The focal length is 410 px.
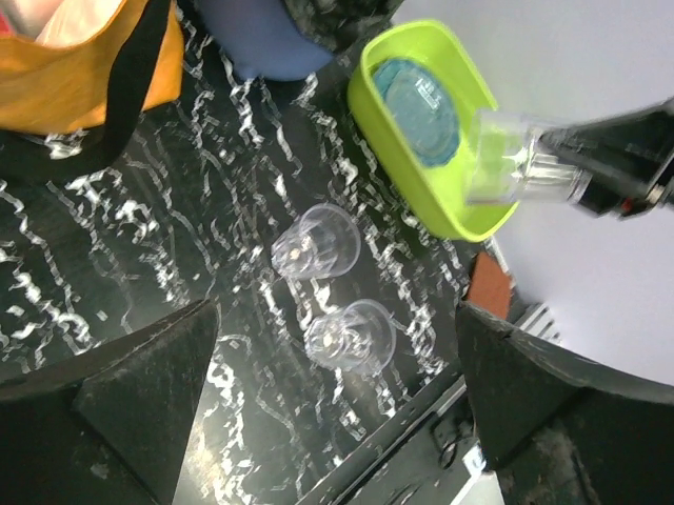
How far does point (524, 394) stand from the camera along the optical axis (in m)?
0.094

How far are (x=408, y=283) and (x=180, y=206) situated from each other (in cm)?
35.5

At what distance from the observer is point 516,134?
0.317 m

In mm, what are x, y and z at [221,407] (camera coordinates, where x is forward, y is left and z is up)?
(452, 129, -167)

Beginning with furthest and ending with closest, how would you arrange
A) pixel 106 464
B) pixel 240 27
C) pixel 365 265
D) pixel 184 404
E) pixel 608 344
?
pixel 608 344 > pixel 365 265 > pixel 240 27 > pixel 184 404 > pixel 106 464

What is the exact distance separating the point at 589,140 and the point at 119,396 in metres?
0.342

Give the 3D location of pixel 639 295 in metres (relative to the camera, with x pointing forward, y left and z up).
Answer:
(0.721, -0.535, -0.069)

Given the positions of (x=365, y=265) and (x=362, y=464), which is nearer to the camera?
(x=362, y=464)

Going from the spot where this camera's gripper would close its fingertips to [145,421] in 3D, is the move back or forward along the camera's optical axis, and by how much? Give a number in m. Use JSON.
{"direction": "back", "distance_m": 0.054}

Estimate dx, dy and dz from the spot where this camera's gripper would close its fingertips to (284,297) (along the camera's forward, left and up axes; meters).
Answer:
(0.375, 0.066, -0.033)

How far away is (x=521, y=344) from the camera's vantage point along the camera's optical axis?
0.101m

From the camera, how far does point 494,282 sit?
0.753 metres

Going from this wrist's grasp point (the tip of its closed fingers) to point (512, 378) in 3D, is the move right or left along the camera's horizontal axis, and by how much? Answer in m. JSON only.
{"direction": "right", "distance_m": 0.044}

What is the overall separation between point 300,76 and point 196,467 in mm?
504

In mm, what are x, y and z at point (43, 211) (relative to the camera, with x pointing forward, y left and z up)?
(398, 289, 44)

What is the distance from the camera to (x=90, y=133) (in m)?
0.438

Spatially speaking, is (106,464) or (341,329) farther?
(341,329)

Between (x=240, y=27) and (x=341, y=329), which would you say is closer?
(x=240, y=27)

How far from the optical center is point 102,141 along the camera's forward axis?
39.7cm

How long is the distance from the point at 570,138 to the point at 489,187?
0.069 meters

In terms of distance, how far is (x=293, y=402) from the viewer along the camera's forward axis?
0.500m

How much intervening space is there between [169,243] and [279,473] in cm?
29.3

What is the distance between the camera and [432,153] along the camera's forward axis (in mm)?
710

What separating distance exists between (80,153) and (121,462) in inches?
15.96

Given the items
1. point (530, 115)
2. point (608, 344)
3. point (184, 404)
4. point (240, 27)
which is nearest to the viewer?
point (184, 404)

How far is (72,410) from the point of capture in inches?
2.72

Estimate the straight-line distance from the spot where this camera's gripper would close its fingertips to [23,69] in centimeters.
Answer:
21.5
